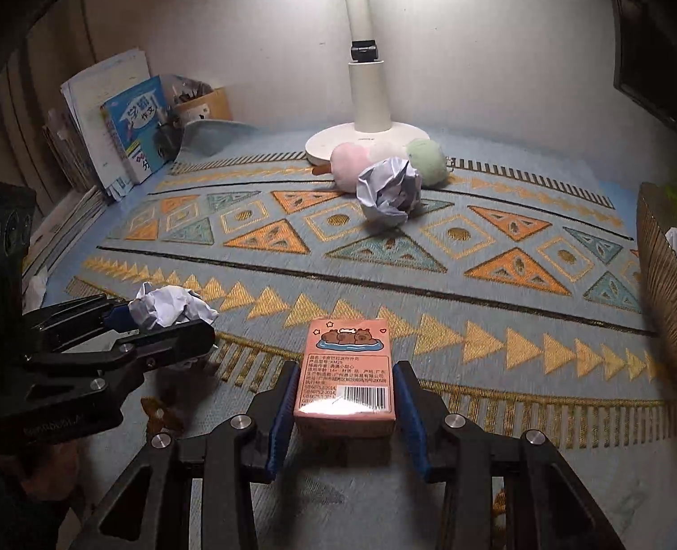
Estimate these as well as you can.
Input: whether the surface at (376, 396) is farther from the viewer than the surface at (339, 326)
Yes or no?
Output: No.
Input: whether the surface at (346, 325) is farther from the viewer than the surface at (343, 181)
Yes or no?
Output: No.
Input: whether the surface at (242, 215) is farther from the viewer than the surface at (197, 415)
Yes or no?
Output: Yes.
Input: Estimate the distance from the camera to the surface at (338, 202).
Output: 247 mm.
